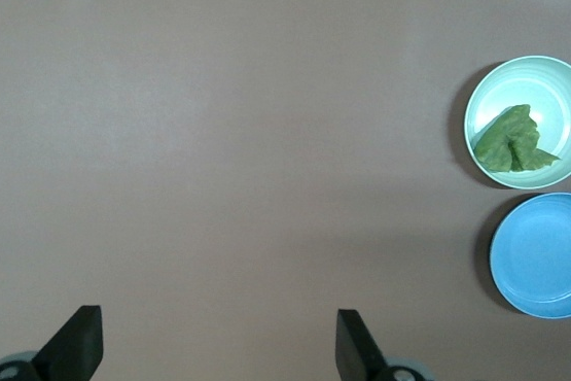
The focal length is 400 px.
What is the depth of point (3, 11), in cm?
61.2
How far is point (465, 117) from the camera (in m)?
0.596
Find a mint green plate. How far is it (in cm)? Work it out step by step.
Location: (535, 80)
Edge pixels: (517, 58), (517, 187)
Span in the image = 187 − 58 = 129 px
True span ≈ 19.5 cm
Depth = focal length × true span / span in the image = 400 × 19.5 / 129 = 60.5 cm
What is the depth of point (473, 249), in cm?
63.3
